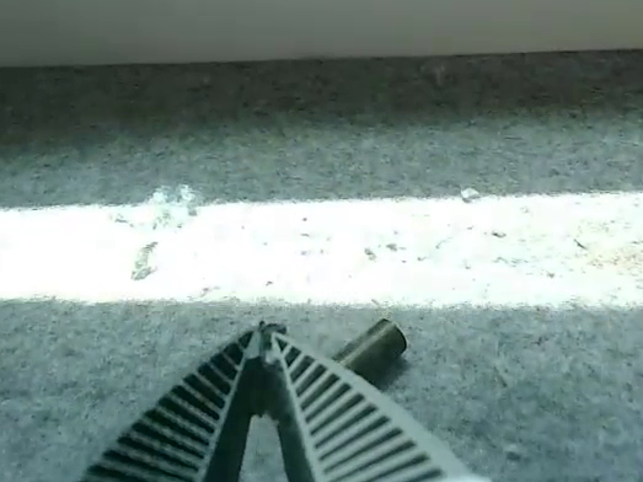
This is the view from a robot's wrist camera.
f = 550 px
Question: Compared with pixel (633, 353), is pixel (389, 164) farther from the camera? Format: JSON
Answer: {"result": true}

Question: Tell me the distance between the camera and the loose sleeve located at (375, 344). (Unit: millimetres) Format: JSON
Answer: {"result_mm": 237}

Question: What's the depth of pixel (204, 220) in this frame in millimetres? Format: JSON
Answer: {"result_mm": 313}

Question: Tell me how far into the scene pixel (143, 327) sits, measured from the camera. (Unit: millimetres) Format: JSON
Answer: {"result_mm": 258}

